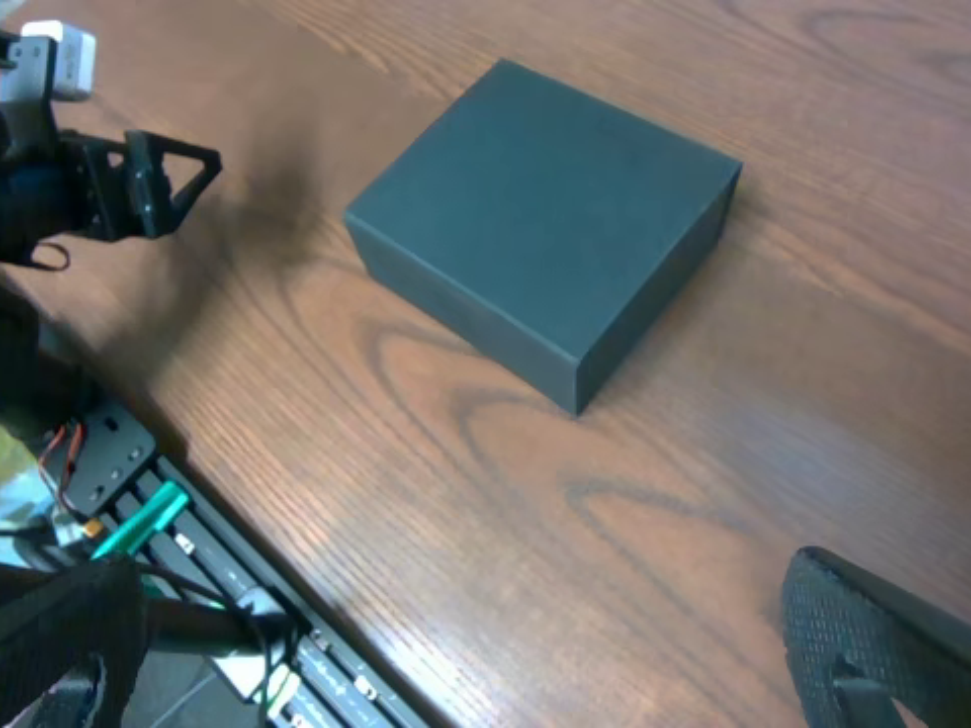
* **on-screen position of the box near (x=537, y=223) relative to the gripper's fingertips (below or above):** above
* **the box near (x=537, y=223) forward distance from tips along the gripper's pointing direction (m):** 0.353
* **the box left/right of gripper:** right
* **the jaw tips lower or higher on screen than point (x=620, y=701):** higher
